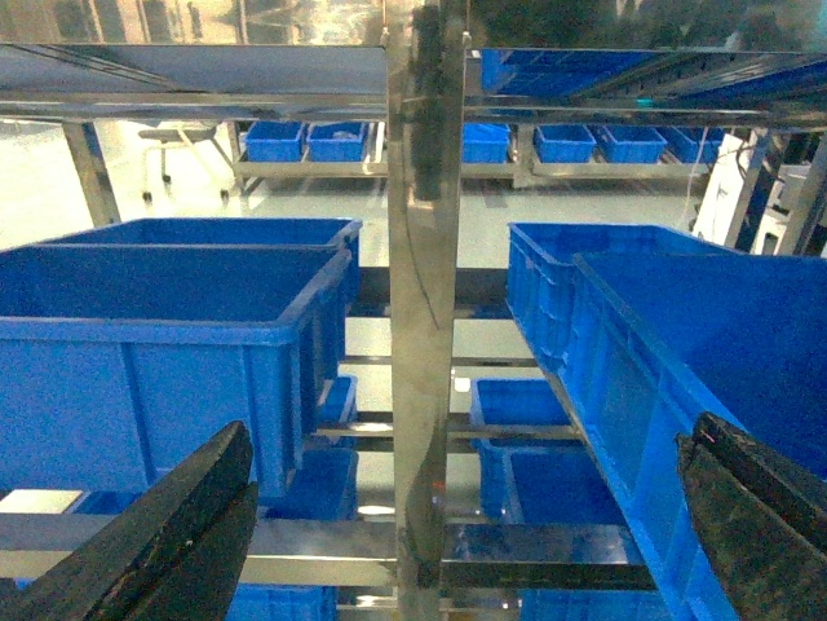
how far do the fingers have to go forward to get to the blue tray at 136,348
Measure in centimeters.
Around 27.8 centimeters
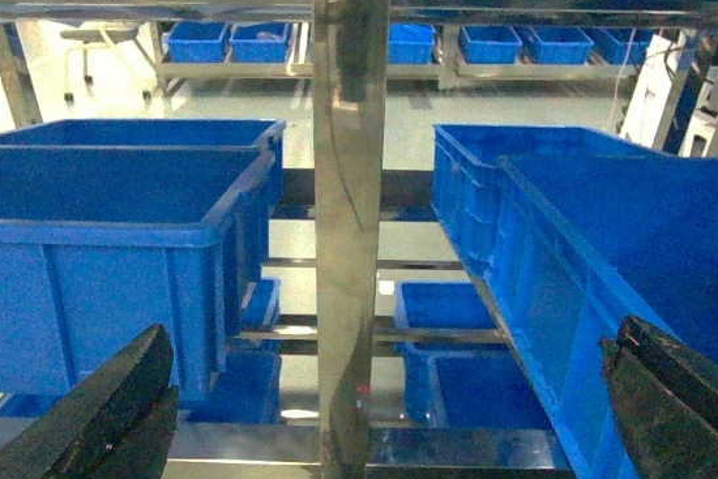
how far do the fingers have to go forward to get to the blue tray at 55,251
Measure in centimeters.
Around 27.9 centimeters
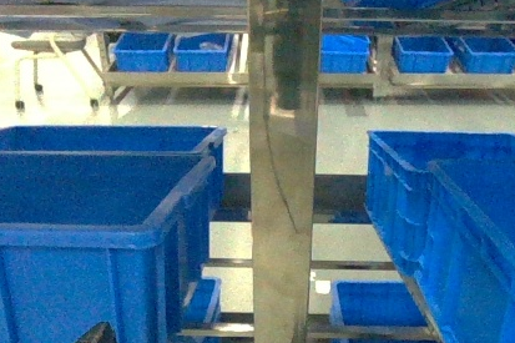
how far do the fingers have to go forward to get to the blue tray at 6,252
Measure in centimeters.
Around 27.8 centimeters
